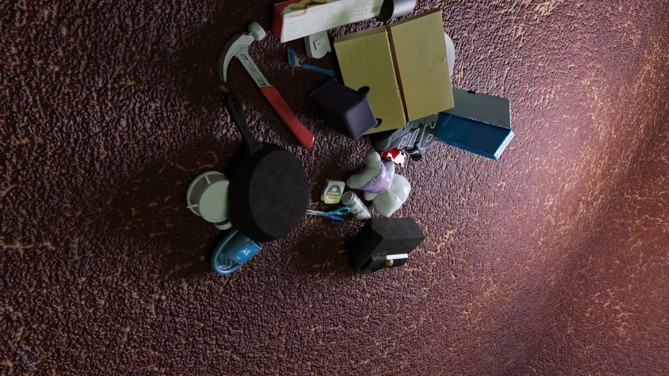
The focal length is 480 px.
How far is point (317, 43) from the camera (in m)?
1.060
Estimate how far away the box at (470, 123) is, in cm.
132.9
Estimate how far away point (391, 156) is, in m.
1.336
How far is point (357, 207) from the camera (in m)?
1.293
